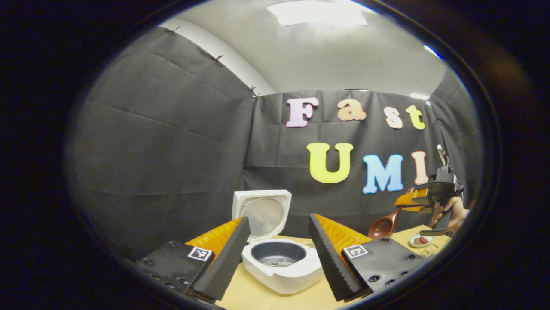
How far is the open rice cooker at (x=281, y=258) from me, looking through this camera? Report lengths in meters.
The open rice cooker at (x=281, y=258) sits about 0.499 m away.
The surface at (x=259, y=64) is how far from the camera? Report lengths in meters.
Maybe 2.149 m.
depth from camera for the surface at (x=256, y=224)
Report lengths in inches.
Roughly 19.9 in.
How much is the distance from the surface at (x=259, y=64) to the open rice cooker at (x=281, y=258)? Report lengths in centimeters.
Just about 316.0 cm.
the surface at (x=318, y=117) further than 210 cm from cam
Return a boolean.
False
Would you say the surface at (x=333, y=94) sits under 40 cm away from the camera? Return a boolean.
False
